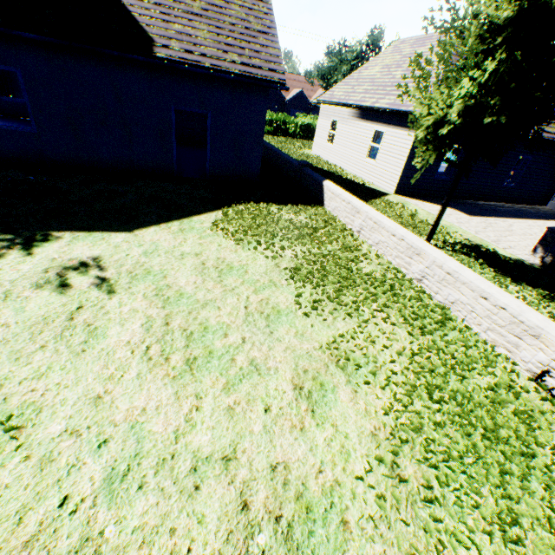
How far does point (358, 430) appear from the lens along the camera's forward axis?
3.07 metres

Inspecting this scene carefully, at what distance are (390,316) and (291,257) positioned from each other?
2.40 meters

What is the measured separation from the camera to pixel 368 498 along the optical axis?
100 inches

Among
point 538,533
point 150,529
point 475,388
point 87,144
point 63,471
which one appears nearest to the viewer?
point 150,529

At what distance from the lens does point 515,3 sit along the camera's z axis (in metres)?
5.04

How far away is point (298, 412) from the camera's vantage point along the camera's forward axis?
10.3ft

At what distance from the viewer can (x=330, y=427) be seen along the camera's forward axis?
10.0ft

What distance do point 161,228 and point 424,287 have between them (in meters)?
6.04

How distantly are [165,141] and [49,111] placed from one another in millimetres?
3198

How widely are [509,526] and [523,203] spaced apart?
20.3 m

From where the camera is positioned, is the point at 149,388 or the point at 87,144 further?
the point at 87,144

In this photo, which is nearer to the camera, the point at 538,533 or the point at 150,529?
the point at 150,529

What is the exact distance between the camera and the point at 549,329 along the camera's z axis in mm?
3957

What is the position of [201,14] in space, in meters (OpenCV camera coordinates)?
(-2.51, -8.71, 9.19)

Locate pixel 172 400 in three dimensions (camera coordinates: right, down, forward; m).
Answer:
(-1.15, 1.34, 3.03)

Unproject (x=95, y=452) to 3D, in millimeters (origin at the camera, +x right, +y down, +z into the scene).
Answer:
(-1642, 1579, 2508)

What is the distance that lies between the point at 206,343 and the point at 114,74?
9116 mm

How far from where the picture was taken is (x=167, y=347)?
3625 millimetres

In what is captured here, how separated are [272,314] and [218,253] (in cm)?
215

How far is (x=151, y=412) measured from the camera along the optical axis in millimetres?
2885

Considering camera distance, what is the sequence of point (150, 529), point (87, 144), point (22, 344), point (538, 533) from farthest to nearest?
1. point (87, 144)
2. point (22, 344)
3. point (538, 533)
4. point (150, 529)

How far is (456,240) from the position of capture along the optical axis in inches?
360

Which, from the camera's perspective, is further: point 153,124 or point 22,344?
point 153,124
